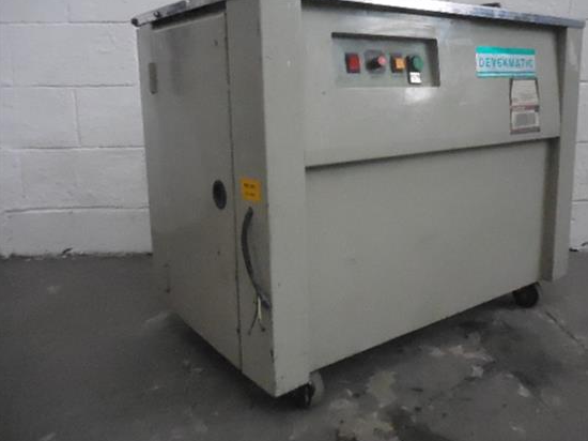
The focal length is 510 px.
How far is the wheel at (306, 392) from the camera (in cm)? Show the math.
Endpoints: (293, 403), (322, 376)
True span ~ 7.5 cm
Span in the image = sqrt((322 - 293)**2 + (403 - 376)**2) = 40 px
Distance = focal length * true span / span in the image = 510 * 7.5 / 40 = 95.6 cm
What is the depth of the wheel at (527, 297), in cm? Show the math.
Endpoints: (511, 295), (539, 295)
True span ~ 7.6 cm
Span in the image = 539 - 511 = 28 px
Distance = focal length * true span / span in the image = 510 * 7.6 / 28 = 138.4 cm
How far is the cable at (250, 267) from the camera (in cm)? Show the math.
Endpoints: (247, 208), (266, 309)
True span ~ 16.8 cm
Span in the image = sqrt((266 - 247)**2 + (309 - 208)**2) = 103 px
Distance = focal length * true span / span in the image = 510 * 16.8 / 103 = 83.2 cm
